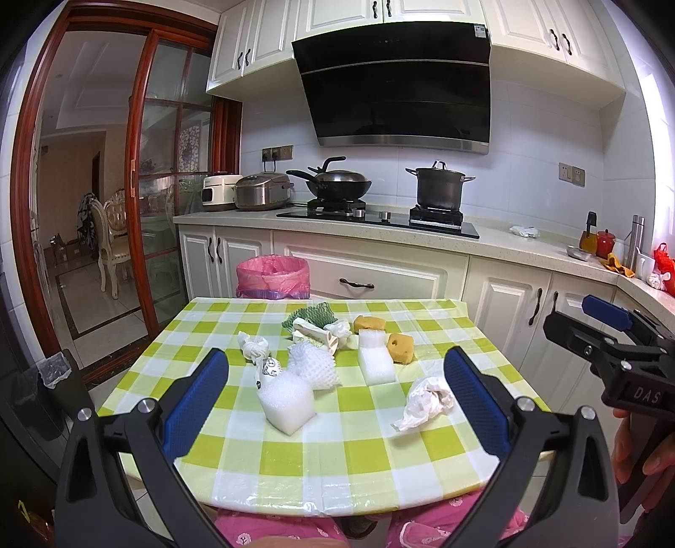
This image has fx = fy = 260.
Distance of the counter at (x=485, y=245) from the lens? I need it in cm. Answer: It's 66.9 centimetres away.
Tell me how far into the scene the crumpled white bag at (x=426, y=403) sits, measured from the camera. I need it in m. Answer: The depth is 0.305 metres.
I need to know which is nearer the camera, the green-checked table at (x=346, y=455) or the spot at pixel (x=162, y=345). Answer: The green-checked table at (x=346, y=455), by the look of it.
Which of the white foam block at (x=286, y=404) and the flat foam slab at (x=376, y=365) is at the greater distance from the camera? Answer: The flat foam slab is the farther one.
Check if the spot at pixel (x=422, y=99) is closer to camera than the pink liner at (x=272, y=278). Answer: No.
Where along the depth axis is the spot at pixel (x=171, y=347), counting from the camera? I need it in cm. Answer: 48.2 centimetres from the camera.
